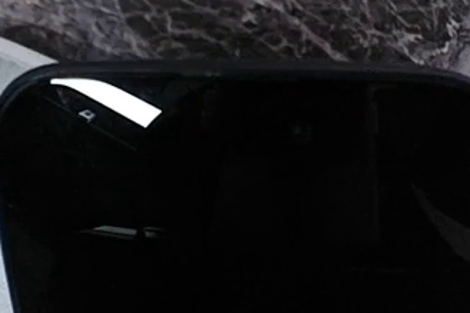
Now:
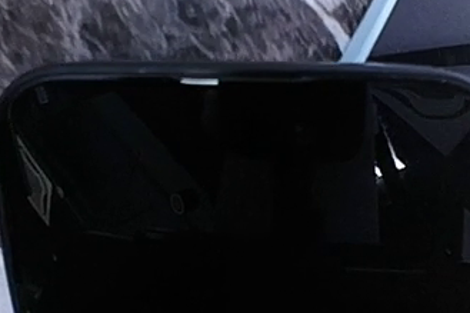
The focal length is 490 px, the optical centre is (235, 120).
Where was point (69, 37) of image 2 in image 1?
out of view
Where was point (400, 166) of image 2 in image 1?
moved
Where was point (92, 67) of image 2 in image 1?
on the gripper
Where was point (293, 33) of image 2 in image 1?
out of view
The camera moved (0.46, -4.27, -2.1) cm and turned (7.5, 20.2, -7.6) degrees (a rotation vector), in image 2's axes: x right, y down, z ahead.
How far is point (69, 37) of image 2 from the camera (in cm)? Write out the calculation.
Same point in image 1: out of view, so can't triangulate
Depth by eye ≈ 12.5 cm
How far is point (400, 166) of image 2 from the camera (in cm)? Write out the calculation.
Same point in image 1: it moved, so can't triangulate
Depth by eye ≈ 6.0 cm
